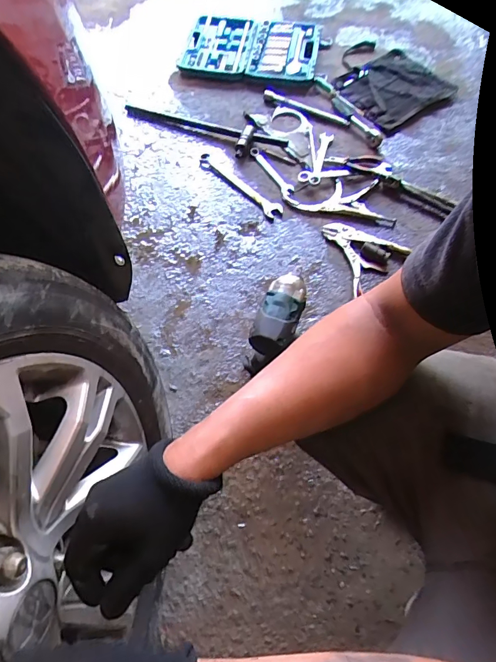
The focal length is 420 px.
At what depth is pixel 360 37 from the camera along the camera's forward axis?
47.23 inches

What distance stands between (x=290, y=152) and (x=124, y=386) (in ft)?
2.61

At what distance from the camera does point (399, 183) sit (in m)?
0.98

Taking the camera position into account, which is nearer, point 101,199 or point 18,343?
point 18,343

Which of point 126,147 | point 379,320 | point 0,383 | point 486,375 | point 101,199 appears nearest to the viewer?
point 0,383

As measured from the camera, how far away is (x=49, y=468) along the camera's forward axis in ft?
1.22

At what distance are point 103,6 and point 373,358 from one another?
1.43m

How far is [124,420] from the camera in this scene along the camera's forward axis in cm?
47.7

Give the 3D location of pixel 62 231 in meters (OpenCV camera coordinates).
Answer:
(-0.167, -0.090, 0.380)

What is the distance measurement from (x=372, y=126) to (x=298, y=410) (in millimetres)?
944

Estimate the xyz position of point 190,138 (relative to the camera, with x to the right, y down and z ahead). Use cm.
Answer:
(-14.6, -48.6, 106.6)

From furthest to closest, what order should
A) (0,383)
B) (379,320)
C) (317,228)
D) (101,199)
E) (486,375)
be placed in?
(317,228) > (486,375) > (379,320) > (101,199) > (0,383)

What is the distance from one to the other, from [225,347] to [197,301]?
125mm

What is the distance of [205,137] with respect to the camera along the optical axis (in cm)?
106.6

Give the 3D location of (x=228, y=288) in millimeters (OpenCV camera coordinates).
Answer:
(-40, -89, 886)

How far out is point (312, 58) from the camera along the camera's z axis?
112.8cm

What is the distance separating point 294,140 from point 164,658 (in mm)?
1042

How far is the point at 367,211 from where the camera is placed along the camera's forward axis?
3.121 feet

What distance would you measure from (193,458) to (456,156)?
1.03m

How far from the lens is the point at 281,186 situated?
100.0cm

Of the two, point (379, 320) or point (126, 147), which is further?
point (126, 147)

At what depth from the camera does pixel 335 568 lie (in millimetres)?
662

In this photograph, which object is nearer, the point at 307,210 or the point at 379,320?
the point at 379,320
